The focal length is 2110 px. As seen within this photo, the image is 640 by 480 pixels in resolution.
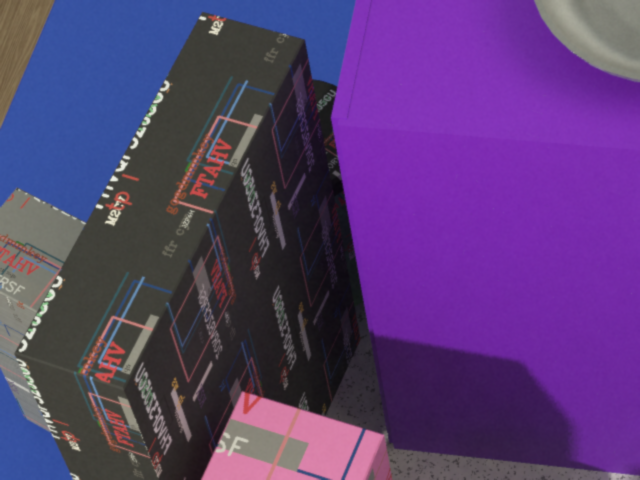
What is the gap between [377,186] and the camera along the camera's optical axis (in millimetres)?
977

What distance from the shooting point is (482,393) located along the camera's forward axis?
3.712 ft

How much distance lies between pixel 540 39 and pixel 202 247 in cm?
17.9

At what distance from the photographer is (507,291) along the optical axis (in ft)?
3.400

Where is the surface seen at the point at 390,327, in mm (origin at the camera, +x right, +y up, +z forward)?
(36, -45, 1088)

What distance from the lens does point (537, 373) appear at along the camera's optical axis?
3.615 feet

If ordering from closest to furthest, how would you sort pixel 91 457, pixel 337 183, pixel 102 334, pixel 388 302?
pixel 102 334, pixel 91 457, pixel 388 302, pixel 337 183

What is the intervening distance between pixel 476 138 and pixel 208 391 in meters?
0.191

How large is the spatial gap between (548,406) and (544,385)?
2.3 centimetres

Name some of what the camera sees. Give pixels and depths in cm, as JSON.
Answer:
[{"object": "box", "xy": [199, 269], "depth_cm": 95.8}]

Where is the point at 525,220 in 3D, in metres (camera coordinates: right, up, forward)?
(0.095, 0.009, 0.979)

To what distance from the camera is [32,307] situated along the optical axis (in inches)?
42.58

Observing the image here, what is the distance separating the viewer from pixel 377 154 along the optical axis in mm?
954

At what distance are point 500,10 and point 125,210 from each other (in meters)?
0.194

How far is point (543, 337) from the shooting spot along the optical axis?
1.069m

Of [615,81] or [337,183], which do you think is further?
[337,183]

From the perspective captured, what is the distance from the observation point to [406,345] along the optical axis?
3.612 feet

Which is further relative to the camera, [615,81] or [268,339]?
[268,339]
